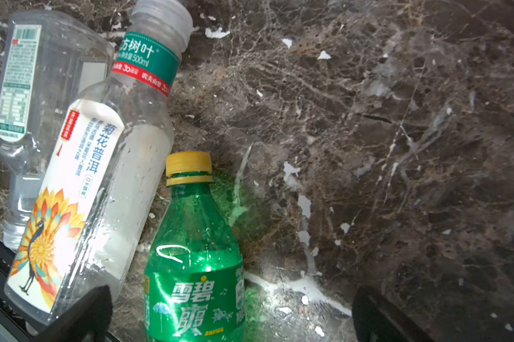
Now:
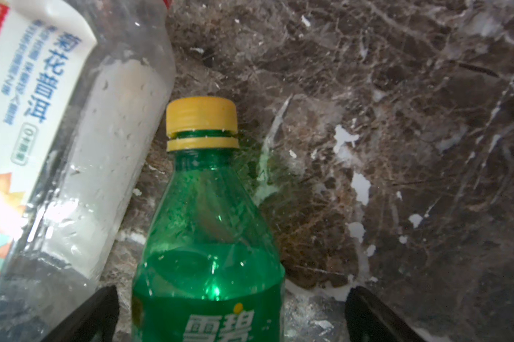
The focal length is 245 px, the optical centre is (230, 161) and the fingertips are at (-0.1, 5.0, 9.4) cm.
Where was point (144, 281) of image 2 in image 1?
[150, 265]
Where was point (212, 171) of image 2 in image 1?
[195, 197]
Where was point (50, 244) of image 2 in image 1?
[94, 253]
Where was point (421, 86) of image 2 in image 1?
[339, 132]
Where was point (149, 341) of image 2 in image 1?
[152, 301]
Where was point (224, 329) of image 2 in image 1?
[195, 291]
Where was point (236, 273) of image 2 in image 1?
[204, 258]
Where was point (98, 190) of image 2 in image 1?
[125, 212]
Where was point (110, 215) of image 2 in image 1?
[132, 230]
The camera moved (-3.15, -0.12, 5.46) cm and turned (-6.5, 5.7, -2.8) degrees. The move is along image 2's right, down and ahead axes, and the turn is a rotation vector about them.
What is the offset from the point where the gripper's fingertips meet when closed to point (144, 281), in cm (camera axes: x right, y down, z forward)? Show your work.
Match in image 1: (150, 265)
Lens distortion: small
Without the rotation = (150, 265) rotated by (6.5, -5.7, 2.8) degrees = (122, 232)
Disparity in y = 232 - 281 = -49 px
Pixels from centre = 232 - 161 = 71 px
Depth = (focal length × move down - pixels from centre × move ahead) / disparity = (245 × (-0.12) - 71 × 5.46) / (-49) = (-29.4 - 387.66) / (-49) = -417.06 / (-49) = 8.5 cm
Right of the camera ≈ -3.0 cm
Down from the camera ≈ 3.9 cm
Offset = (right, down, depth) - fingertips = (-3.0, 3.9, 8.5) - (-0.1, 5.0, 9.4) = (-2.9, -1.1, -0.9) cm
Would closing now pinch that exact spot? maybe
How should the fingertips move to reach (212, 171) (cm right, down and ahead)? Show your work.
Match in image 1: (195, 197)
Lens distortion: small
Without the rotation = (195, 197) rotated by (6.5, -5.7, 2.8) degrees = (169, 167)
Disparity in x = 169 - 212 = -43 px
Pixels from centre = 169 - 230 = -61 px
Depth = (focal length × move right - pixels from centre × move ahead) / disparity = (245 × (-3.15) - (-61) × 5.46) / (-43) = (-771.75 - (-333.06)) / (-43) = -438.69 / (-43) = 10.2 cm
Right of the camera = (x - centre x) × depth / focal length = (212 - 230) × 10.2 / 245 = -0.7 cm
Down from the camera = (y - centre y) × depth / focal length = (171 - 161) × 10.2 / 245 = 0.4 cm
Offset = (right, down, depth) - fingertips = (-0.7, 0.4, 10.2) - (-0.1, 5.0, 9.4) = (-0.6, -4.6, 0.8) cm
Would closing now pinch that exact spot? no
